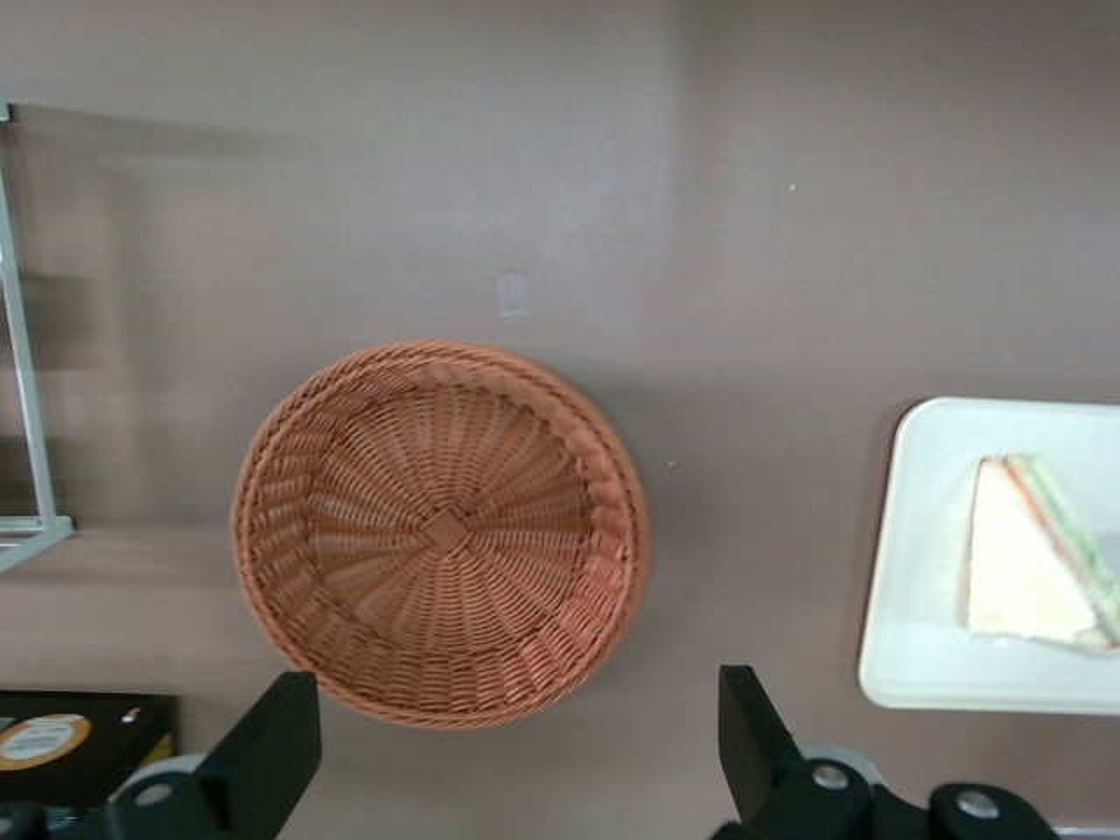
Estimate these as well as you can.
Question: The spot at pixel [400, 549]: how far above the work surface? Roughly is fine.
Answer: Its height is 2 cm.

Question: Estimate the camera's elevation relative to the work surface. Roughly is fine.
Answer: The camera is at 51 cm.

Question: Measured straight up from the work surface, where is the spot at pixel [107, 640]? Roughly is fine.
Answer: Its height is 0 cm.

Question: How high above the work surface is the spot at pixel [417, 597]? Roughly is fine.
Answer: Its height is 2 cm.

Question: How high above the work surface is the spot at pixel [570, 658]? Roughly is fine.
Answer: It's 5 cm up.

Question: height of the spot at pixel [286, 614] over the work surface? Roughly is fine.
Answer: Its height is 5 cm.

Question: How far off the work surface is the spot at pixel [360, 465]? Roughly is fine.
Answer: Its height is 2 cm.

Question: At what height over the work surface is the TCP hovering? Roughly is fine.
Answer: The drop is 36 cm.

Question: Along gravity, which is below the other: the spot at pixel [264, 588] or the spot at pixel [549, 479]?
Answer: It's the spot at pixel [549, 479].

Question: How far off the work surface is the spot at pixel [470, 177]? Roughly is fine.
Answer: Its height is 0 cm.

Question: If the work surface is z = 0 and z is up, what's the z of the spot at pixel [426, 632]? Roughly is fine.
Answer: It's 2 cm up.

